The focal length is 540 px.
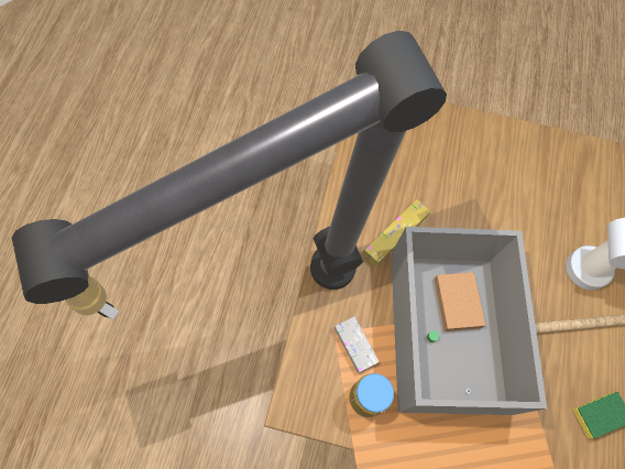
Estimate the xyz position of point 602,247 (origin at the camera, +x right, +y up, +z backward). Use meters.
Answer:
(0.668, -0.030, -1.260)

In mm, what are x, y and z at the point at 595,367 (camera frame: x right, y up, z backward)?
(665, -312, -1280)

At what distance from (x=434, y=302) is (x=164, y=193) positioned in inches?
31.86

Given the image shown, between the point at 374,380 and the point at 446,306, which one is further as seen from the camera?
the point at 446,306

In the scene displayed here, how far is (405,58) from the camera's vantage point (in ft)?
2.147

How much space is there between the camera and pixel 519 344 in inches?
46.20

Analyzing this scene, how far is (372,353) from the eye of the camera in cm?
123.5

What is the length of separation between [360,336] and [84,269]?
0.682 m

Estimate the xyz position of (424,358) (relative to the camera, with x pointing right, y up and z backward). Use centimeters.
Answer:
(25.9, -28.8, -126.0)

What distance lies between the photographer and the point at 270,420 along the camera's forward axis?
3.906 feet

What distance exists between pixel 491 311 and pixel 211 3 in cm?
209.0

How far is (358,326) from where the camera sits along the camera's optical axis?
1258 millimetres

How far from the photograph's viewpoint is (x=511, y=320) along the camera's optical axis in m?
1.223

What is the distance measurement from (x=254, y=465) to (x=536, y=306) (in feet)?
3.651

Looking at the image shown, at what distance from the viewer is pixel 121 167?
2.280 meters

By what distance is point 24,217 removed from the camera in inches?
85.38

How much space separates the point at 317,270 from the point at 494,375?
0.476 m

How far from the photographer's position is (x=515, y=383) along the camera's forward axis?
1188mm

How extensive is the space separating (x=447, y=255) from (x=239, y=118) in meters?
1.382
